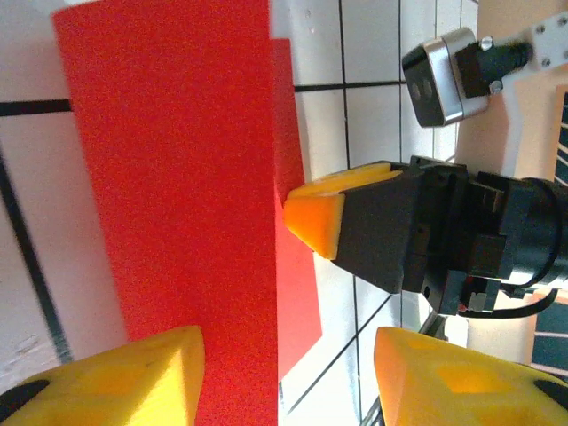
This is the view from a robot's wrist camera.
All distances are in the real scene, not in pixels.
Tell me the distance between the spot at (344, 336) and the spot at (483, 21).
54.8 cm
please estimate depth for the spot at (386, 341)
8.5 cm
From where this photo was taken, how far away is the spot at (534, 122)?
54.9 cm
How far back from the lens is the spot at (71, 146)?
11.3 cm
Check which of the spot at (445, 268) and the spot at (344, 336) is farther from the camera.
the spot at (344, 336)
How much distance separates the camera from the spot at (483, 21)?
54.5 cm
